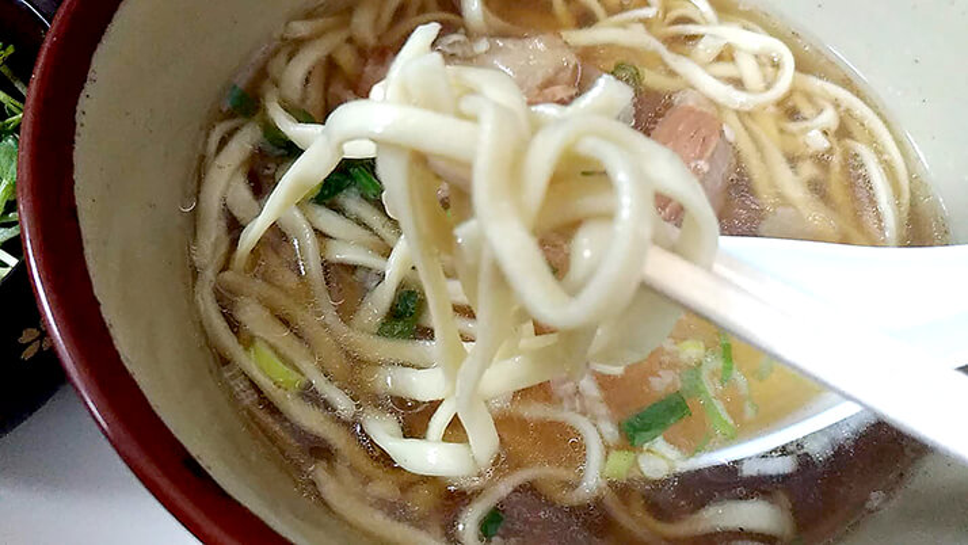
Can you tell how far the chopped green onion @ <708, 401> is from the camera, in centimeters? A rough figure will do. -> 27 centimetres
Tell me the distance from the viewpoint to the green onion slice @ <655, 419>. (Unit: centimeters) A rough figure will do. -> 26 centimetres
